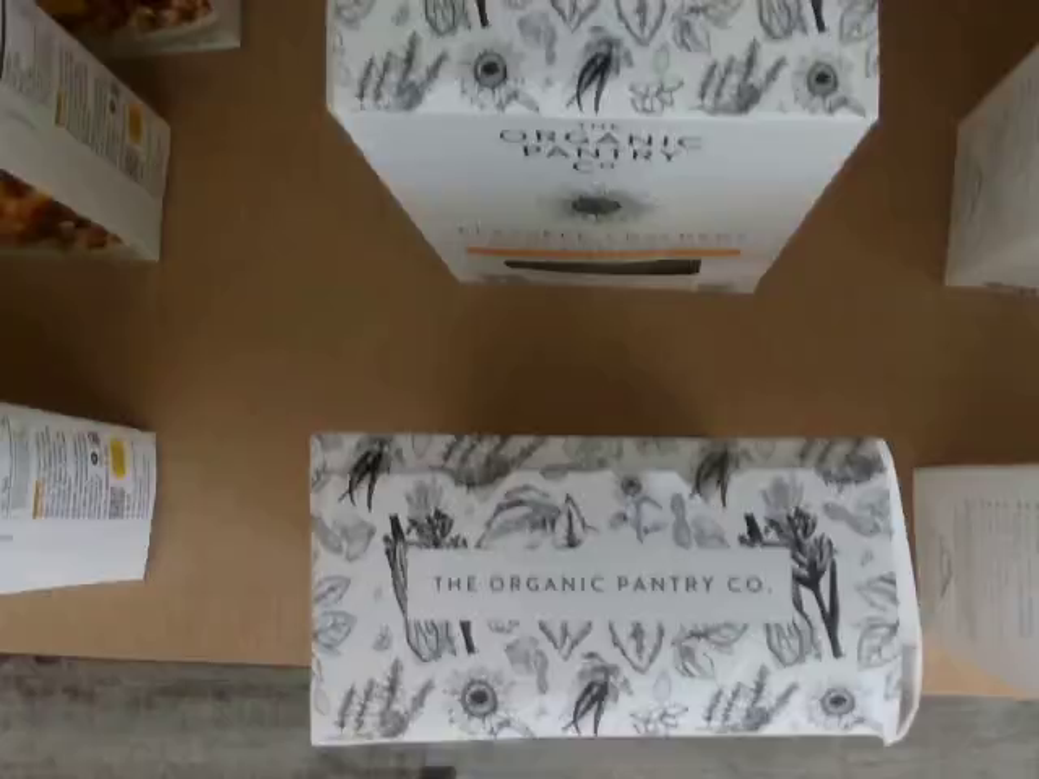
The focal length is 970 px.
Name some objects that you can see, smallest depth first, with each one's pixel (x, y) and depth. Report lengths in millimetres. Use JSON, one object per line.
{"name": "white floral box", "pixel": [466, 588], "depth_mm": 198}
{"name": "white box", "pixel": [682, 143], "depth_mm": 232}
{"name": "white food carton", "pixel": [78, 495], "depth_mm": 329}
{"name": "white box", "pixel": [994, 242], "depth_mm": 334}
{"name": "white food carton", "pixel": [83, 161], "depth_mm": 339}

